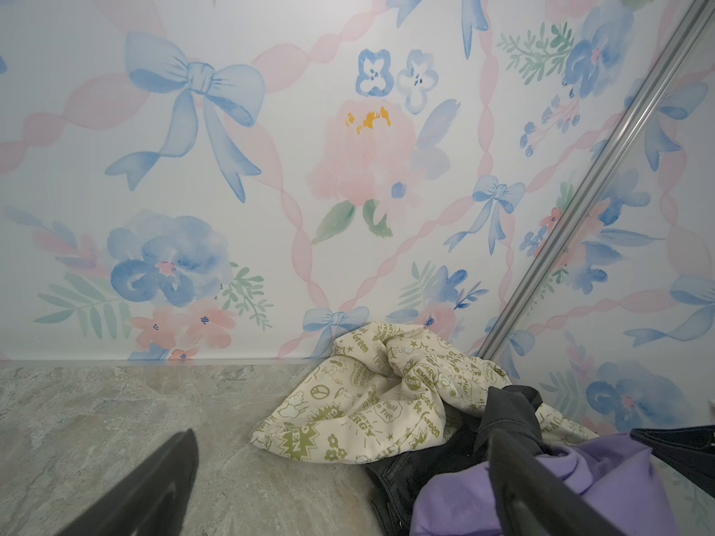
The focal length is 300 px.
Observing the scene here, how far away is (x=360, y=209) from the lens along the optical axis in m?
0.510

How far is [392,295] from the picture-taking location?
24.95 inches

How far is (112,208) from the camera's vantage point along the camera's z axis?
1.147 feet

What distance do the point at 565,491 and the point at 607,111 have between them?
0.832 meters

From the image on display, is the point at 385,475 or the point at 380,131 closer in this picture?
the point at 385,475

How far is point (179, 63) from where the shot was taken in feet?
1.066

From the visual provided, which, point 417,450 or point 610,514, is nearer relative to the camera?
point 610,514

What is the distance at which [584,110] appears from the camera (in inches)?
24.93

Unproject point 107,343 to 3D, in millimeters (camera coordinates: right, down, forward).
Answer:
(-363, 103, 410)

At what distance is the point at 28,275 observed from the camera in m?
0.338

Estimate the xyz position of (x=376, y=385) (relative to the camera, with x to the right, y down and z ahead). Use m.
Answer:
(0.031, 0.197, 0.532)

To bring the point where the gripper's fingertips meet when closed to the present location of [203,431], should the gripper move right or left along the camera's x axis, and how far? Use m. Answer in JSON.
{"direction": "left", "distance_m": 0.194}

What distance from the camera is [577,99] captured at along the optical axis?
612mm

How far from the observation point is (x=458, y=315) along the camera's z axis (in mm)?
767

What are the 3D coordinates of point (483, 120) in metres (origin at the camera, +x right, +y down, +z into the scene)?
(0.217, -0.239, 0.542)

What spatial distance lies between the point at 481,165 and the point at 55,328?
2.342 feet

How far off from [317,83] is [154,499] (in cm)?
43.2

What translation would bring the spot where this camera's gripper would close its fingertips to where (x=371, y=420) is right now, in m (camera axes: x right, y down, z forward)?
(0.025, 0.149, 0.326)

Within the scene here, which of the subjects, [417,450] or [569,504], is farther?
[417,450]

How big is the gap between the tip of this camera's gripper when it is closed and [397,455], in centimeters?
35.6

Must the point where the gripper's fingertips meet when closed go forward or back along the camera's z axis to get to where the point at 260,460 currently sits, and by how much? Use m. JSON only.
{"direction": "forward", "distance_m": 0.277}

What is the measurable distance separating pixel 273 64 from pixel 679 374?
83.5 centimetres

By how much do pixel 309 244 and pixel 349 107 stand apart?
0.653ft

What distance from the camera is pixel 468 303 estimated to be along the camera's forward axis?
76.2 cm

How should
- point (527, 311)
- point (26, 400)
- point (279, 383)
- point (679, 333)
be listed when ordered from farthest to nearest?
1. point (527, 311)
2. point (679, 333)
3. point (279, 383)
4. point (26, 400)

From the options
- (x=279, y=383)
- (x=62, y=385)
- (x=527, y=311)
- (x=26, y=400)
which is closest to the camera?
(x=26, y=400)

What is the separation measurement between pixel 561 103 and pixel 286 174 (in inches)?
21.45
